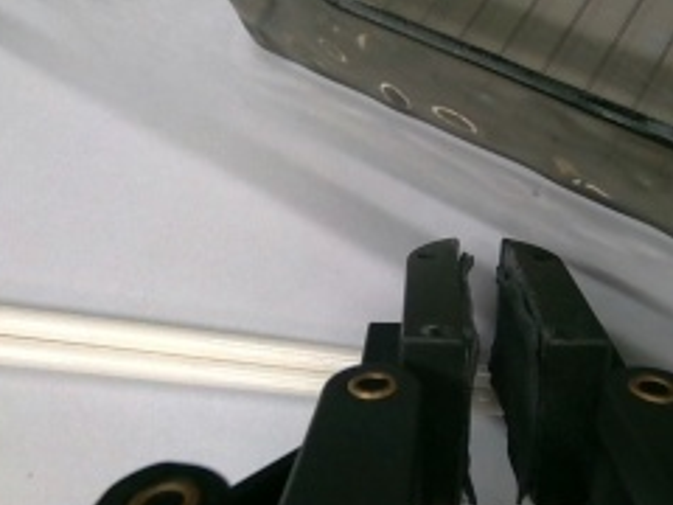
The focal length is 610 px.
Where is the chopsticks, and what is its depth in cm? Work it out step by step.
Pixel: (35, 329)
Edge pixels: (86, 375), (92, 319)
Size in pixels = √((92 − 86)² + (375 − 319)²) = 56 px
Physical size ≈ 1.1 cm
Distance = focal length × physical size ÷ size in pixels = 610 × 1.1 ÷ 56 = 12.0 cm
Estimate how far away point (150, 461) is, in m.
0.10
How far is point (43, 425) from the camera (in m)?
0.12
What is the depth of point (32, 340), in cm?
12.5
